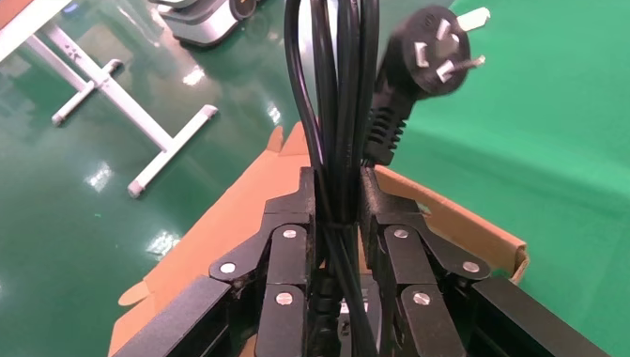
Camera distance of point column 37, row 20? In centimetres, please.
110.7 centimetres
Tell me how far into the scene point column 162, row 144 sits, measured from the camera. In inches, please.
63.1 inches
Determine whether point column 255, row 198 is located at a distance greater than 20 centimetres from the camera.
Yep
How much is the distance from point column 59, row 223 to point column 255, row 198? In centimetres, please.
159.9 centimetres
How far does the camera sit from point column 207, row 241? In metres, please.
0.498 metres
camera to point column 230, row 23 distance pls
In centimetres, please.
201.3 centimetres
